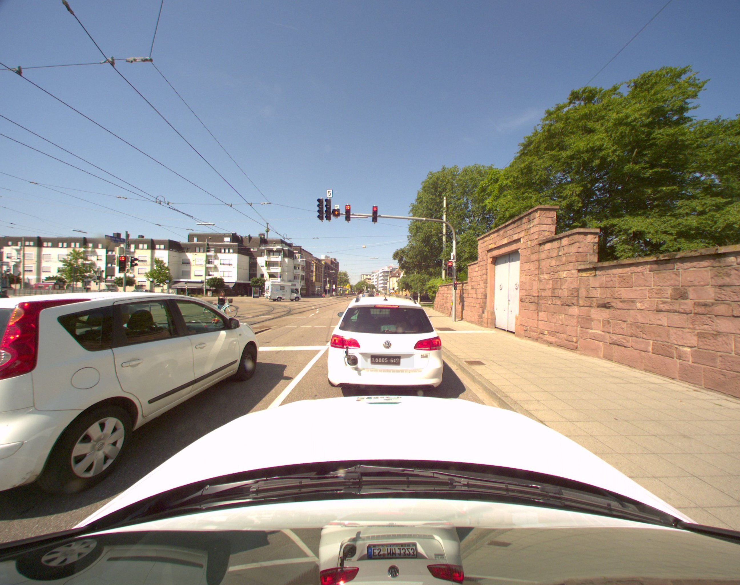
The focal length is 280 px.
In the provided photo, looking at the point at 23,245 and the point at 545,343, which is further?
the point at 23,245

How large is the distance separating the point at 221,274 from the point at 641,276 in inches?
2870

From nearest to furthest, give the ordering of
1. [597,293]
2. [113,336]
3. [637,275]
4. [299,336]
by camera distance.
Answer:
[113,336], [637,275], [597,293], [299,336]

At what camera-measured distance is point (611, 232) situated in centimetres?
1280

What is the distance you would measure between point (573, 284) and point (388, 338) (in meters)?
5.36

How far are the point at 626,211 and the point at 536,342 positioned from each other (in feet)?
30.7

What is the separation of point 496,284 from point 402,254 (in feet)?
55.3

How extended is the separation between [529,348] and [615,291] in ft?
7.21

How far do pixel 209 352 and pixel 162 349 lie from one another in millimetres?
815

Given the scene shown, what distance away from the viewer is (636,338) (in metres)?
4.97

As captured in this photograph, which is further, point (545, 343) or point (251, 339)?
point (545, 343)

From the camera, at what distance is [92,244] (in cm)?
6181

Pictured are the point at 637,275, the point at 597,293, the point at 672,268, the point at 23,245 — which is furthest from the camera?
the point at 23,245

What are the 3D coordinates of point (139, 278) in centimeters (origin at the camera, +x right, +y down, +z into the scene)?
(-5212, -280, 6126)

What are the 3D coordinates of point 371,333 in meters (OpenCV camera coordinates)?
(-0.05, 0.56, 3.71)

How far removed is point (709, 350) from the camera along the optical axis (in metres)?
3.88

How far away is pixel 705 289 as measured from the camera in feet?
12.9

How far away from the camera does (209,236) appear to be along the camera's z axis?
67.9m

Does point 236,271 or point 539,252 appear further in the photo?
point 236,271

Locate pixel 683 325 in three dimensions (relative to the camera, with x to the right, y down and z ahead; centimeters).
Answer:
(470, 53, 423)

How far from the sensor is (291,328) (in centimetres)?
1166

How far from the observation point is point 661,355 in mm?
4529

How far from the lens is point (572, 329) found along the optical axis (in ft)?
21.4
